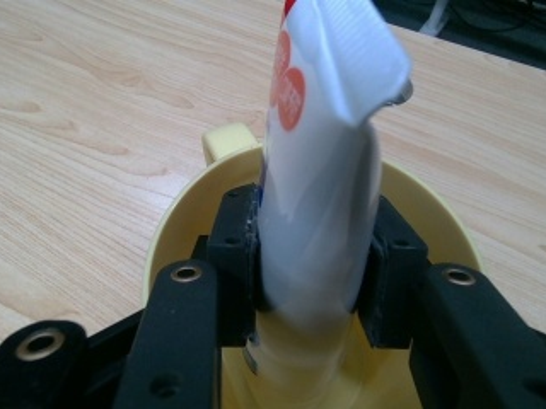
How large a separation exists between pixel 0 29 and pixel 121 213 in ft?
0.79

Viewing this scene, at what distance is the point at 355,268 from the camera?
7.4cm

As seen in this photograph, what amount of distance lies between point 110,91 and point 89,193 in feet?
0.31

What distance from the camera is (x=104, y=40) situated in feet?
1.03

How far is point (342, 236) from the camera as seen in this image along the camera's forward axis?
6.7 centimetres

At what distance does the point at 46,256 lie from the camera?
0.20 m

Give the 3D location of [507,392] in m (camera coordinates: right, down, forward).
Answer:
(0.030, 0.024, 0.047)

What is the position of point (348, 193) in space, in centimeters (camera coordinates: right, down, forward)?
(1.3, -0.2, 6.1)

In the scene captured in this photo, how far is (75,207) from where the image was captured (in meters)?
0.22

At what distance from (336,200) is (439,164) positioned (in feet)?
0.68

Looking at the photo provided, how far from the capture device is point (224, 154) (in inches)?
4.88

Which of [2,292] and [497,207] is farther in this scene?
[497,207]

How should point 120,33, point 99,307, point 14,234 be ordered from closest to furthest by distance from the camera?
point 99,307 < point 14,234 < point 120,33

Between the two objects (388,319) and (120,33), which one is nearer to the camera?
(388,319)

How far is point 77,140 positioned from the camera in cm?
25.1

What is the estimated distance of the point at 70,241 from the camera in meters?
0.21

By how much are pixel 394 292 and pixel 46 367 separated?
63 mm

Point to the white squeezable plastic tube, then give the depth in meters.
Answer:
(328, 171), 0.059 meters
